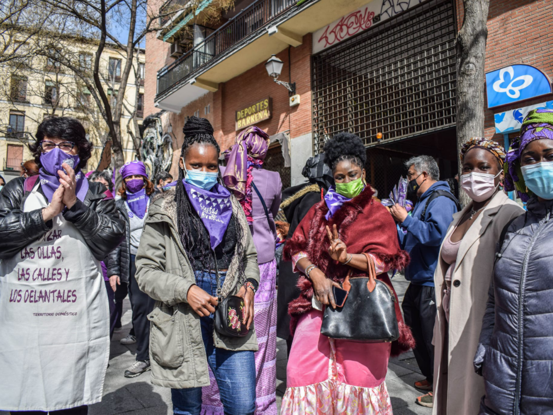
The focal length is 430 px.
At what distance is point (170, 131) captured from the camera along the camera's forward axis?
64.2 feet

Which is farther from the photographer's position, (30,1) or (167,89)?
(167,89)

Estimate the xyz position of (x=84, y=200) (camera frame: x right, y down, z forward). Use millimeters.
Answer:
(-1127, -40, 2524)

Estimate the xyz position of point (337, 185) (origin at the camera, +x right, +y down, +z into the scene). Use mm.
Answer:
(408, -150, 2859)

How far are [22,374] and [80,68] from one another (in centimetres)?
1616

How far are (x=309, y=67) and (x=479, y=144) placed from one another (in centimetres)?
1052

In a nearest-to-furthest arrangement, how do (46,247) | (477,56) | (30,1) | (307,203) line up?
(46,247) < (307,203) < (477,56) < (30,1)

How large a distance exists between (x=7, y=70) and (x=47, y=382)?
15.8m

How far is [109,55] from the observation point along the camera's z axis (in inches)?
1386

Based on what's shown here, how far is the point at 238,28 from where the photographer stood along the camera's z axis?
1522 centimetres

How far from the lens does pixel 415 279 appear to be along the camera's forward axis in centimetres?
367

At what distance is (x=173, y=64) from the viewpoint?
1819cm

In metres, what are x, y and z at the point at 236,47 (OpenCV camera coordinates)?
(-1.29, -5.17, 13.85)

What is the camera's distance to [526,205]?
208 centimetres

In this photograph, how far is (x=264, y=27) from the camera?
12.6 metres

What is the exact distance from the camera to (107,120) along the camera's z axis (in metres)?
12.1

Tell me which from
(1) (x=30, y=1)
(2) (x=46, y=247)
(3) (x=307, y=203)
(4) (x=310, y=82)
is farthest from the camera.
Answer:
(4) (x=310, y=82)

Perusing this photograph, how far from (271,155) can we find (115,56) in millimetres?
28614

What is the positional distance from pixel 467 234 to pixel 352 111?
9438 mm

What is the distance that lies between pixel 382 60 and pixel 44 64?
1260 centimetres

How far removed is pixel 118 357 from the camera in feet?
16.1

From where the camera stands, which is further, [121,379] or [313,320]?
[121,379]

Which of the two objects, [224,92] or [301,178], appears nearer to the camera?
[301,178]
